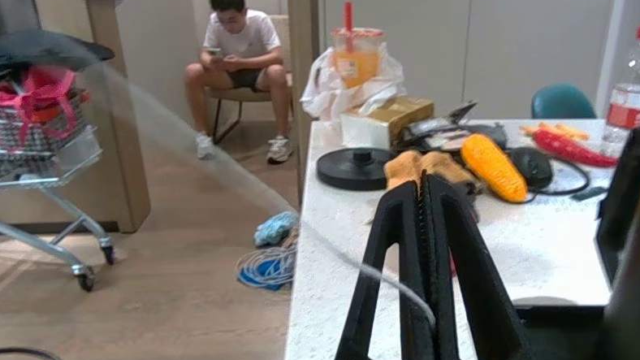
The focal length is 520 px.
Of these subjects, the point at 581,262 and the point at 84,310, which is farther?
the point at 84,310

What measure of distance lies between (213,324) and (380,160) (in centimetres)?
123.8

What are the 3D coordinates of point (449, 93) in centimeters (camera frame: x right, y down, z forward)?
(48.1, -32.1, 192.1)

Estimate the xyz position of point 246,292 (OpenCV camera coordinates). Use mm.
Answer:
(-274, 423, 1971)

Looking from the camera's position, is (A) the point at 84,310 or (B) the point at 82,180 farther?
(B) the point at 82,180

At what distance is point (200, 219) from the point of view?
2607 mm

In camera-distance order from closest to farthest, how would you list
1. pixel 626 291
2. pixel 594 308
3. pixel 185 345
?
pixel 626 291
pixel 594 308
pixel 185 345

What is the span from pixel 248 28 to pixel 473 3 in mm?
1678

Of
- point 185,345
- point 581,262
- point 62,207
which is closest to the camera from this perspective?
point 581,262

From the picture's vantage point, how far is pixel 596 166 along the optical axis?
0.801 metres

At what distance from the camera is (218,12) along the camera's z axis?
305.4 cm

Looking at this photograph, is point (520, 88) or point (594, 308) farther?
point (520, 88)

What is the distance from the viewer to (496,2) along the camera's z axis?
1805 millimetres

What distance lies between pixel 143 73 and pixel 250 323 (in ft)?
6.046

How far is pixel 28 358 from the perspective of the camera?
5.684ft

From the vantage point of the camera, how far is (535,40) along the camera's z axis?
183.2 cm

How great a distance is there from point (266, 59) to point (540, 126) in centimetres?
240.4

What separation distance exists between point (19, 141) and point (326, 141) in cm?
137.5

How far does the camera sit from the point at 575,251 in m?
0.560

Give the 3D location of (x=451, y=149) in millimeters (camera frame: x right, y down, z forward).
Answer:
(198, -47, 772)

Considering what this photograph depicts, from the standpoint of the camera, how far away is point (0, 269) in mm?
2317

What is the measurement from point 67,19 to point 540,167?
1922 millimetres

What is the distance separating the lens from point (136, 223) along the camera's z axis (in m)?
2.506
